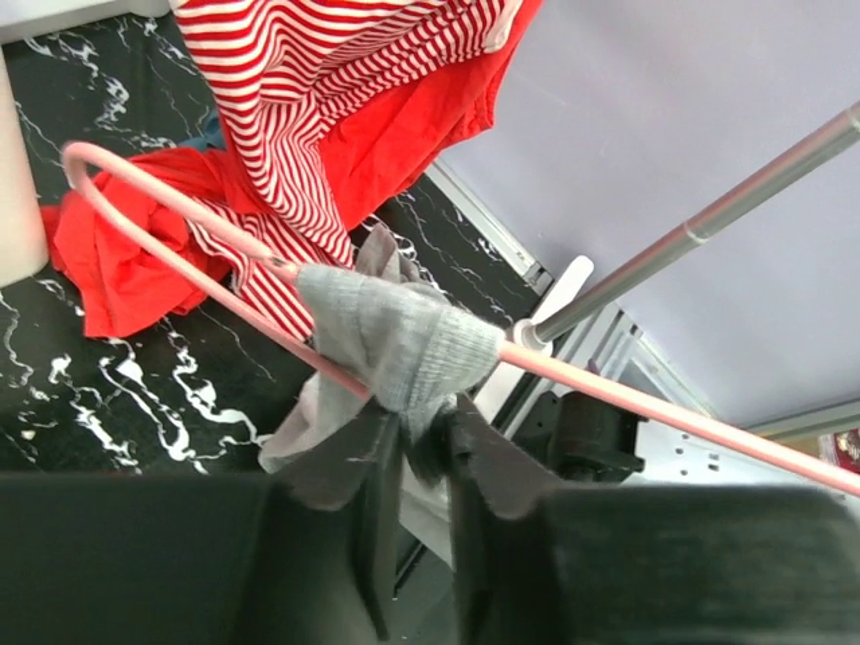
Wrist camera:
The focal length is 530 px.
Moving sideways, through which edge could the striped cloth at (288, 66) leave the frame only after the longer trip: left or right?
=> Right.
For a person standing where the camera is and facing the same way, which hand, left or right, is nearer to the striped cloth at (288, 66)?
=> Left.
